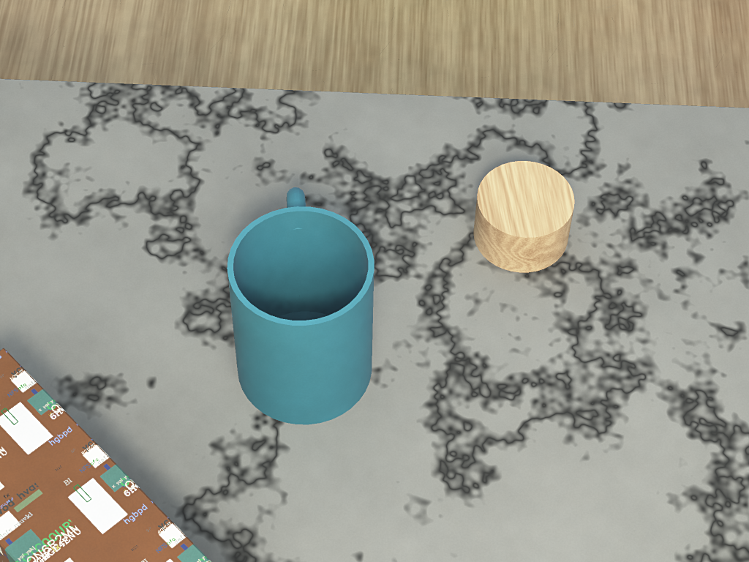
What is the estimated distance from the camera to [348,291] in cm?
90.4

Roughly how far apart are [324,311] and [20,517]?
9.34 inches

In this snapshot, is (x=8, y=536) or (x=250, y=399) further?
(x=250, y=399)

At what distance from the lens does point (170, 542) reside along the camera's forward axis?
2.475ft

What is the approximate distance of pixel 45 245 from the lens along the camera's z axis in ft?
3.169

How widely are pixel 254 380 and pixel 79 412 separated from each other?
10.0 cm

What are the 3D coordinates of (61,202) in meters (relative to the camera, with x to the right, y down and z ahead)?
(-0.185, -0.047, 0.984)

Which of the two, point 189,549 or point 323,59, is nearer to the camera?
point 189,549

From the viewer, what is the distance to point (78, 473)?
30.48 inches

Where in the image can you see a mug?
(302, 285)

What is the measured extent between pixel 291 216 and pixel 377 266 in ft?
0.357

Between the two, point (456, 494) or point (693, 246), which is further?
point (693, 246)

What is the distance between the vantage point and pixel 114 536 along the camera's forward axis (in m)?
0.756

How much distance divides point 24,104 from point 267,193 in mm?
167

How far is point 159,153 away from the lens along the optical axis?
1.007 metres

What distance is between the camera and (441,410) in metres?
0.905

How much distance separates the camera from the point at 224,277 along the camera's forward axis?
95.4cm

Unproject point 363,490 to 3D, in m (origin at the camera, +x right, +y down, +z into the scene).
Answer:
(-0.006, 0.110, 0.876)
